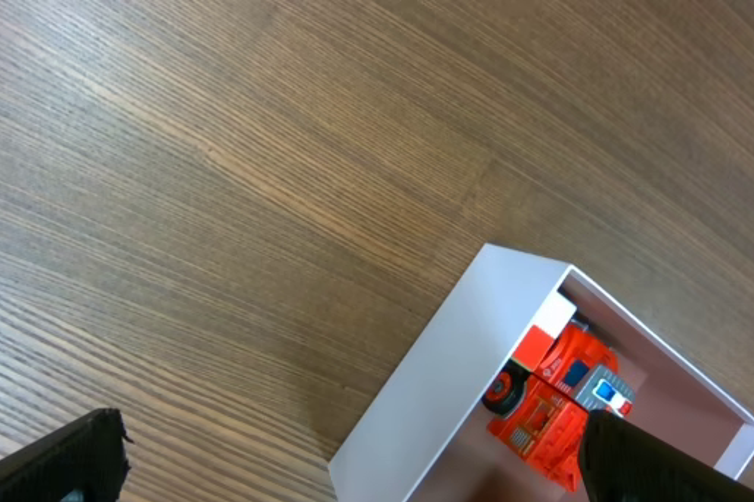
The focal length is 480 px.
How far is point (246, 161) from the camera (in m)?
0.284
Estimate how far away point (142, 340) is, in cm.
28.7
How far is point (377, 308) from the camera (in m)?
0.317
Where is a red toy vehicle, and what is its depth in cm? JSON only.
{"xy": [540, 400], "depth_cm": 30.1}
